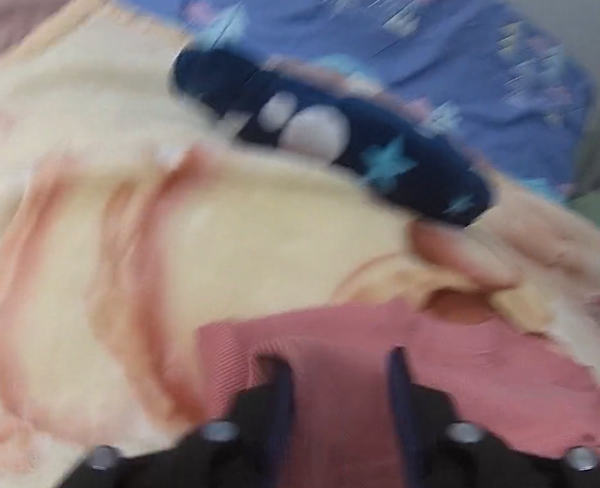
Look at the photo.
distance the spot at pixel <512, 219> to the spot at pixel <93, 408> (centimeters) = 63.4
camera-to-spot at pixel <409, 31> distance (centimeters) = 88.6
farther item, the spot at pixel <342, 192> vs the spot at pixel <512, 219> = spot at pixel <512, 219>
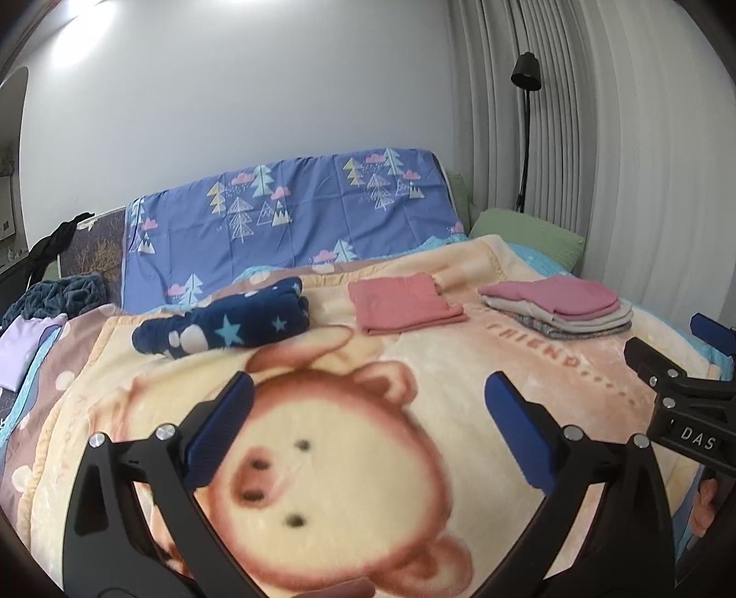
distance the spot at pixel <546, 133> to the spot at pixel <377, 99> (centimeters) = 85.6
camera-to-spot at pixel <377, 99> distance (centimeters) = 122.6
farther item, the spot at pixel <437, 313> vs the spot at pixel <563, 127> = spot at pixel <563, 127>
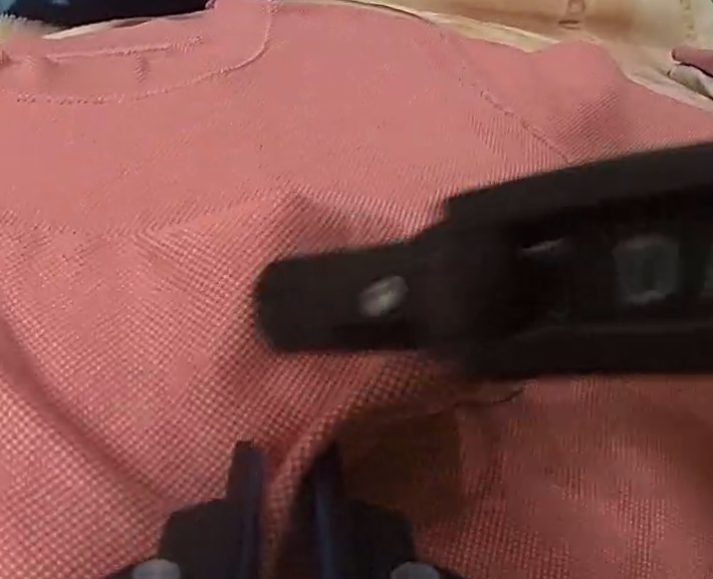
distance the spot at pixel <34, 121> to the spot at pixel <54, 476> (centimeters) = 12.8
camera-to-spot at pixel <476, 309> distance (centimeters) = 8.2
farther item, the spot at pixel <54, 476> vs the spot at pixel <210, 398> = spot at pixel <210, 398>
